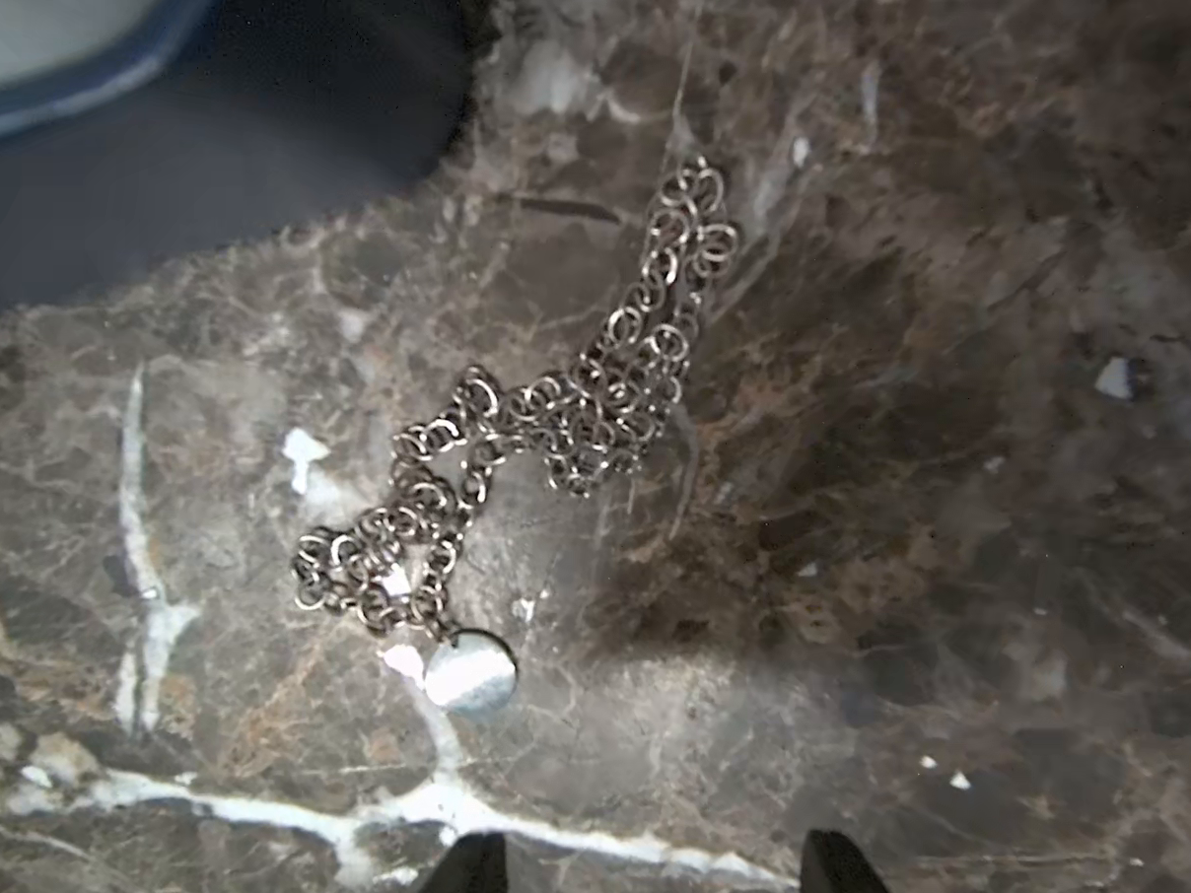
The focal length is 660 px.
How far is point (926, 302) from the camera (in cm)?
11.5
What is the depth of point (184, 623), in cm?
13.4
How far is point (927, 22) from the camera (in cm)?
10.5
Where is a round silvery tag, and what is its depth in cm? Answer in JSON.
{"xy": [471, 666], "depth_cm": 13.3}
